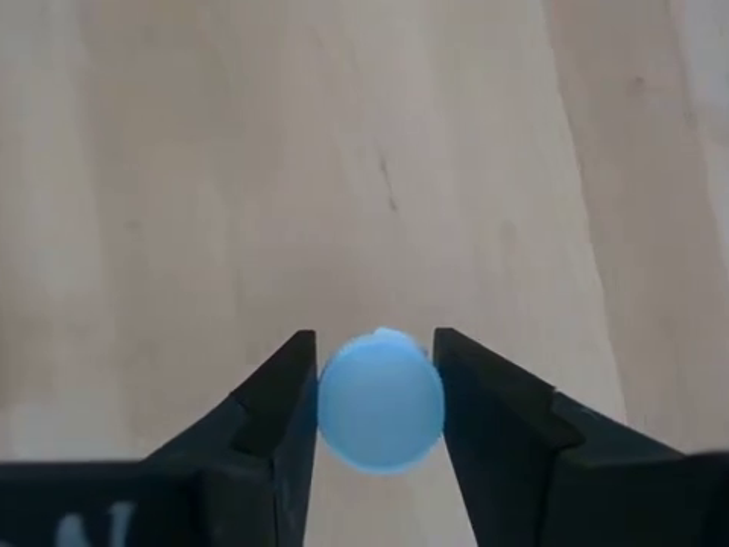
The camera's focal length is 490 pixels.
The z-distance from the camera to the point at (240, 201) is 19.1 cm.
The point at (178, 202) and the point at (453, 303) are 11.5 cm apart.
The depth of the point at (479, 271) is 19.3 cm.
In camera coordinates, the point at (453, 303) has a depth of 19.2 cm.
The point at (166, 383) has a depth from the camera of 18.6 cm.
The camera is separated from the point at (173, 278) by 18.8 cm.
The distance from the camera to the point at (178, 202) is 19.0 cm.
